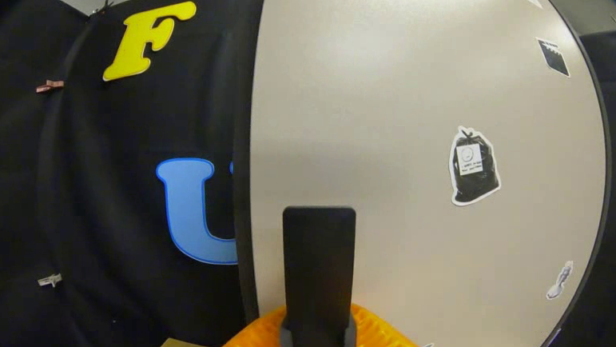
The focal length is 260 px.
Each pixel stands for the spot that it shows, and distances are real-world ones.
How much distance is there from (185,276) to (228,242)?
17.0 cm

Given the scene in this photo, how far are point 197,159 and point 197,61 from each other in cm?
29.1

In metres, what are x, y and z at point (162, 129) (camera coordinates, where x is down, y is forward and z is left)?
(-0.131, 0.566, 0.356)

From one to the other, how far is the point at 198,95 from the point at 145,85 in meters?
0.17

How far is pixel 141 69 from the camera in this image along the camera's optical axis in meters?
0.56

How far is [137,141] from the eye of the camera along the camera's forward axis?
1.834 feet

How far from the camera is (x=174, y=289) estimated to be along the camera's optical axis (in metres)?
0.56

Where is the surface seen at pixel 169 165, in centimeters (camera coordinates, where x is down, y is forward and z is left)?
(-2.6, 55.9, 32.7)

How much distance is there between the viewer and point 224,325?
1.853ft

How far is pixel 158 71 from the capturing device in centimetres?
56.3

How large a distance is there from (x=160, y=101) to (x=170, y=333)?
0.73 m

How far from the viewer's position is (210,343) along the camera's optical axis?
1.829ft

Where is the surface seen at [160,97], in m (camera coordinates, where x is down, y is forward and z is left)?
(-0.228, 0.565, 0.372)

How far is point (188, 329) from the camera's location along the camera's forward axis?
0.56 metres

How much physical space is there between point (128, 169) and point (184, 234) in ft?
0.81

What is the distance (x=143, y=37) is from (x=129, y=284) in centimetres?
80.5

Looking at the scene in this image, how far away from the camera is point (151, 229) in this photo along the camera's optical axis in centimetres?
56.0

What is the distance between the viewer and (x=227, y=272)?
0.57 m
